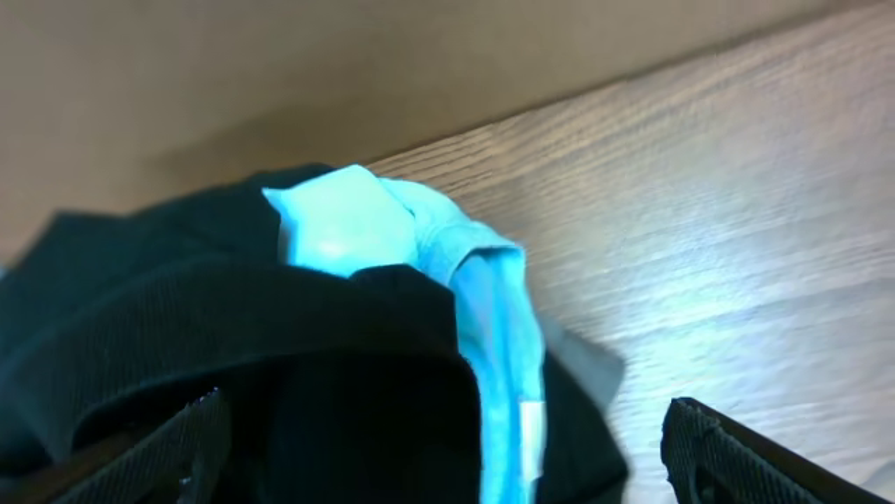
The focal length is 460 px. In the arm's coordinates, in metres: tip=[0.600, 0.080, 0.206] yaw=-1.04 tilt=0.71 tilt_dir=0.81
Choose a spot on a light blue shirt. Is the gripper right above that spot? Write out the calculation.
Light blue shirt: pixel (343, 230)
Spot straight below the gripper: (480, 396)
Offset right in the image ≈ -0.059 m
Offset up in the image ≈ 0.061 m
Image right, in the arm's axes = (cos(yaw), sin(yaw)) = (cos(-1.04), sin(-1.04)) = (0.506, -0.862)
Image up, in the arm's axes = (-sin(yaw), cos(yaw)) = (0.862, 0.506)
Move = offset right × image right + offset up × image up = -0.059 × (0.506, -0.862) + 0.061 × (0.862, 0.506) = (0.023, 0.082) m
New position = tip + move = (0.600, 0.080) + (0.023, 0.082) = (0.623, 0.162) m
Length of the move = √(0.023² + 0.082²) = 0.085 m
Lined up (within 0.02 m)? 0.085 ≥ 0.02, so no
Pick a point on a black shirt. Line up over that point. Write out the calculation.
Black shirt: pixel (210, 349)
Spot straight below the gripper: (480, 396)
Offset right in the image ≈ -0.048 m
Offset up in the image ≈ 0.013 m
Image right, in the arm's axes = (cos(yaw), sin(yaw)) = (cos(-1.04), sin(-1.04)) = (0.506, -0.862)
Image up, in the arm's axes = (-sin(yaw), cos(yaw)) = (0.862, 0.506)
Move = offset right × image right + offset up × image up = -0.048 × (0.506, -0.862) + 0.013 × (0.862, 0.506) = (-0.013, 0.048) m
New position = tip + move = (0.600, 0.080) + (-0.013, 0.048) = (0.587, 0.128) m
Length of the move = √((-0.013)² + 0.048²) = 0.050 m
Lined up to begin with (within 0.02 m)? 0.050 ≥ 0.02, so no
